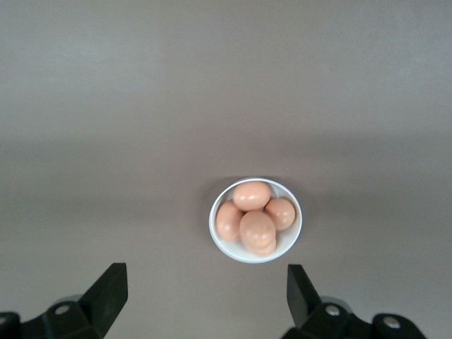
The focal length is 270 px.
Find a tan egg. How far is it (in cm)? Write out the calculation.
Position in the image: (229, 215)
Opposite edges: (225, 239), (232, 202)
Apparent size = sqrt((232 - 225)^2 + (239 - 202)^2) = 38 px
Real size: about 4.8 cm
Distance = focal length * real size / apparent size = 270 * 4.8 / 38 = 34.1 cm
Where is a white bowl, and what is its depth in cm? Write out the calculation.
Position in the image: (234, 250)
Opposite edges: (223, 252), (287, 189)
Apparent size = sqrt((287 - 223)^2 + (252 - 189)^2) = 90 px
Real size: about 11.9 cm
Distance = focal length * real size / apparent size = 270 * 11.9 / 90 = 35.7 cm
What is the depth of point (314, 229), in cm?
40.4
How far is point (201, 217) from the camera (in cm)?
40.3
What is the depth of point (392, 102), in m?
0.352
